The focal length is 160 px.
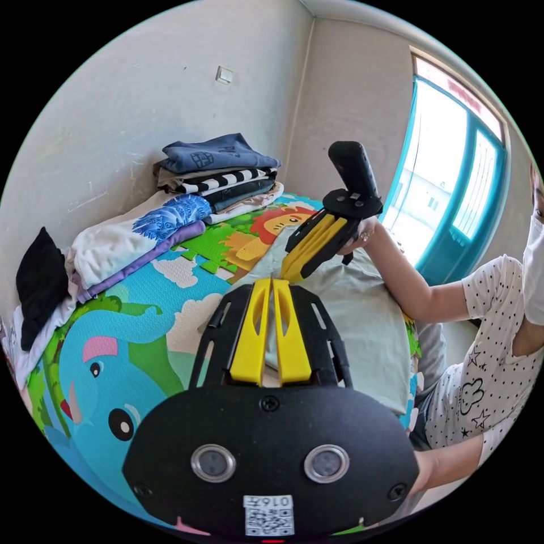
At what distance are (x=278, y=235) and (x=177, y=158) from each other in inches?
16.43

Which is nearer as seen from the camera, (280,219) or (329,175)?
(280,219)

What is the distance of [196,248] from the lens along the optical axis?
42.9cm

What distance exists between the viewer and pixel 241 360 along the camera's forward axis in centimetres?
6.6

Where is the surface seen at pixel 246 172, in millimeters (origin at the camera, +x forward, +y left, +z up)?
(538, 103, 403)

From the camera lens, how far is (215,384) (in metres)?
0.06

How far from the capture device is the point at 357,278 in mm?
383

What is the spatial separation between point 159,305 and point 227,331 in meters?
0.29

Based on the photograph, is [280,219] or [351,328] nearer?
[351,328]

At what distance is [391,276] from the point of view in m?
0.31

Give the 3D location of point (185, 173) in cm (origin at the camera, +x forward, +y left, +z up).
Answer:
(40.5, 28.4, 33.1)

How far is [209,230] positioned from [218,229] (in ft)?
0.11

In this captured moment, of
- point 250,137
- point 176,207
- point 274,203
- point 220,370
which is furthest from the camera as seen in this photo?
point 250,137

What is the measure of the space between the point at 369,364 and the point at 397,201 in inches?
83.52

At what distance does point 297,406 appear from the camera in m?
0.04

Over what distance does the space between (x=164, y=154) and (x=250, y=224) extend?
58.8cm

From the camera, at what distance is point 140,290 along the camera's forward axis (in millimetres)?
290

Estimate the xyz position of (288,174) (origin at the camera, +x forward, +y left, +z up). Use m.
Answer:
(1.755, -0.186, 1.279)

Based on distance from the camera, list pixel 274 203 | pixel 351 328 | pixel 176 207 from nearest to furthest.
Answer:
pixel 351 328 < pixel 176 207 < pixel 274 203

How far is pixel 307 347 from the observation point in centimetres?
7.1

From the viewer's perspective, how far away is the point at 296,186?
1.80 m

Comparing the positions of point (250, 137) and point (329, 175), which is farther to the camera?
point (329, 175)

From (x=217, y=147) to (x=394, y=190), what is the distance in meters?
1.78
